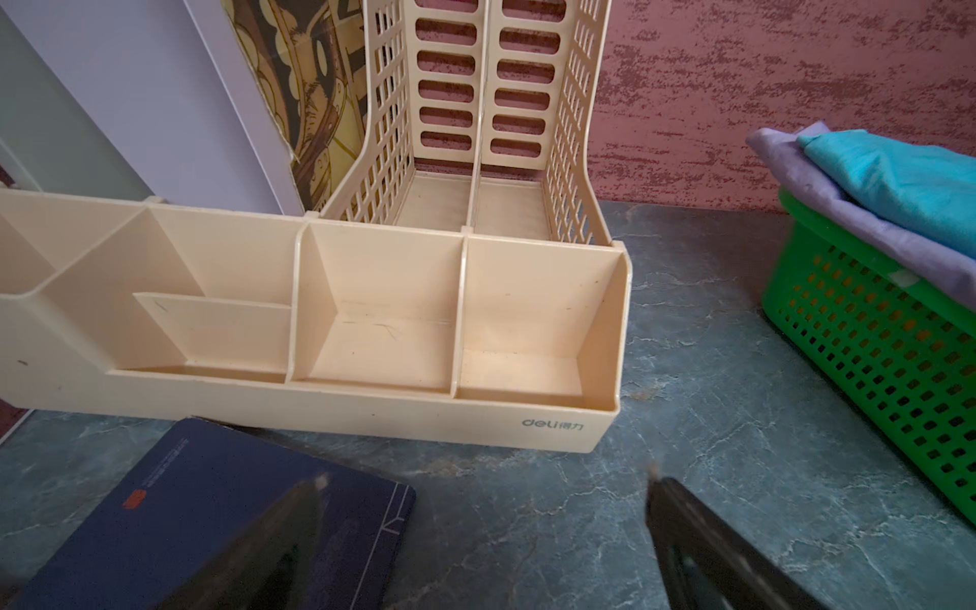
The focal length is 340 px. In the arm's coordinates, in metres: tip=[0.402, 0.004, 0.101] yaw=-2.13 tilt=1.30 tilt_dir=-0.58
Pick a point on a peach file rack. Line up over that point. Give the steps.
Peach file rack: at (380, 316)
Going straight down, the gripper lands at: (468, 575)
Gap right in the picture ≈ -0.061 m
Gap up in the picture ≈ 0.114 m
Picture right, in the arm's axes = (cos(yaw), sin(yaw)) = (cos(-2.13), sin(-2.13)) = (-0.531, -0.848)
Picture up, in the arm's axes = (-sin(yaw), cos(yaw)) = (0.848, -0.531)
Move = gap right × picture right + gap up × picture up = -0.061 × (-0.531, -0.848) + 0.114 × (0.848, -0.531) = (0.129, -0.009) m
Target = tip + move = (0.402, 0.004) + (0.129, -0.009) = (0.531, -0.005) m
Distance to move = √(0.129² + (-0.009)²) = 0.129 m
Lined up to begin with (within 0.02 m)? 0.129 ≥ 0.02, so no
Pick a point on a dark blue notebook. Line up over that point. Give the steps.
Dark blue notebook: at (211, 507)
Going straight down, the gripper lands at: (468, 575)
Gap right in the picture ≈ -0.117 m
Gap up in the picture ≈ 0.019 m
Picture right, in the arm's axes = (cos(yaw), sin(yaw)) = (cos(-2.13), sin(-2.13)) = (-0.531, -0.848)
Picture up, in the arm's axes = (-sin(yaw), cos(yaw)) = (0.848, -0.531)
Move = gap right × picture right + gap up × picture up = -0.117 × (-0.531, -0.848) + 0.019 × (0.848, -0.531) = (0.078, 0.089) m
Target = tip + move = (0.402, 0.004) + (0.078, 0.089) = (0.480, 0.093) m
Distance to move = √(0.078² + 0.089²) = 0.118 m
Lined up to begin with (within 0.02 m)? 0.118 ≥ 0.02, so no
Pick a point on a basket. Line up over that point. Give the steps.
Basket: at (865, 338)
Going straight down, the gripper lands at: (468, 575)
Gap right in the picture ≈ 0.246 m
Gap up in the picture ≈ 0.109 m
Picture right, in the arm's axes = (cos(yaw), sin(yaw)) = (cos(-2.13), sin(-2.13)) = (-0.531, -0.848)
Picture up, in the arm's axes = (-sin(yaw), cos(yaw)) = (0.848, -0.531)
Move = gap right × picture right + gap up × picture up = 0.246 × (-0.531, -0.848) + 0.109 × (0.848, -0.531) = (-0.038, -0.266) m
Target = tip + move = (0.402, 0.004) + (-0.038, -0.266) = (0.364, -0.262) m
Distance to move = √((-0.038)² + (-0.266)²) = 0.269 m
Lined up to begin with (within 0.02 m)? 0.269 ≥ 0.02, so no
